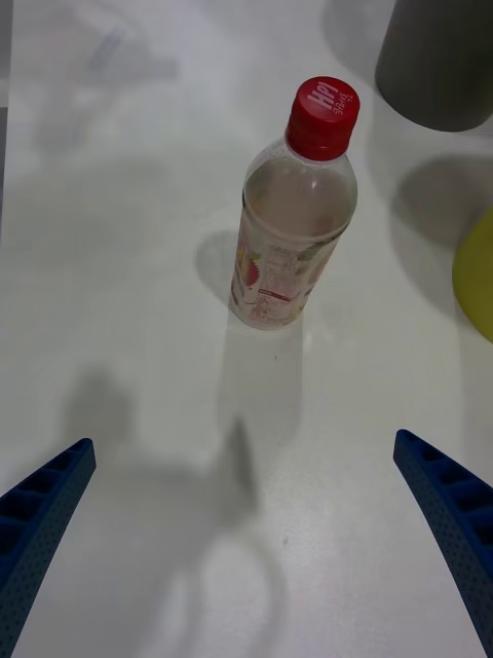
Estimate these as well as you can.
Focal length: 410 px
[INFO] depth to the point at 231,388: 33.9 cm
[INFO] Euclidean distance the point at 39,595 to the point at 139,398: 14.7 cm
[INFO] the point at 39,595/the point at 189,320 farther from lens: the point at 189,320
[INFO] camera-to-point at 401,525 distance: 31.1 cm
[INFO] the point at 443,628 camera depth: 28.8 cm
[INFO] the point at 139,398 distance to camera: 32.7 cm
